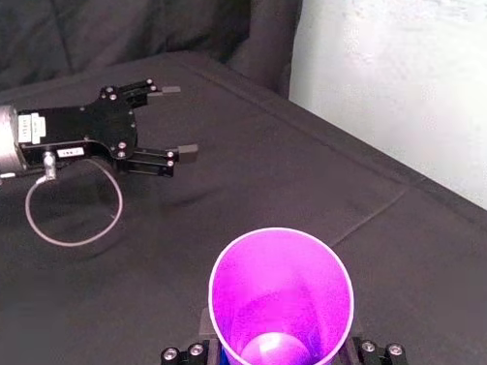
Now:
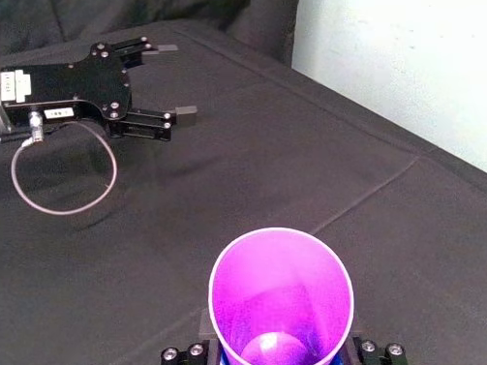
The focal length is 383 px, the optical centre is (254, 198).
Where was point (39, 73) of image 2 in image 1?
[53, 115]
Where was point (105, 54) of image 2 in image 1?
[113, 97]
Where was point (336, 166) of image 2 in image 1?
[330, 196]
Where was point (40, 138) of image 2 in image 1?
[53, 177]
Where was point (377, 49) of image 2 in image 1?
[371, 80]
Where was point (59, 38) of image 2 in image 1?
[68, 70]
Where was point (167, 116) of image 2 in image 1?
[170, 155]
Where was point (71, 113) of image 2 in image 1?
[81, 152]
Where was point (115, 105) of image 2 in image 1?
[123, 145]
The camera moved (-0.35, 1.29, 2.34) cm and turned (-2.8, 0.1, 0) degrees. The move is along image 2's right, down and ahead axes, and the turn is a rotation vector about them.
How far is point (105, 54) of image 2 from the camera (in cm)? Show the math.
Match in image 1: (113, 97)
Lens distortion: small
With the camera's turn undone = (113, 97) rotated by (2.8, -0.1, 0) degrees = (110, 77)
Parallax in y = 77 - 54 = 23 px
Pixels from centre = 77 - 198 = -121 px
Depth = (focal length * move down - pixels from centre * move ahead) / parallax = (383 * 1.29 - (-121) * 2.34) / 23 = (494.07 - (-283.14)) / 23 = 777.21 / 23 = 33.8 cm
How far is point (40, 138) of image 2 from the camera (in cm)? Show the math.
Match in image 1: (53, 177)
Lens distortion: small
With the camera's turn undone = (53, 177) rotated by (2.8, -0.1, 0) degrees = (51, 158)
Parallax in y = 158 - 138 = 20 px
Pixels from centre = 158 - 198 = -40 px
Depth = (focal length * move down - pixels from centre * move ahead) / parallax = (383 * 1.29 - (-40) * 2.34) / 20 = (494.07 - (-93.6)) / 20 = 587.67 / 20 = 29.4 cm
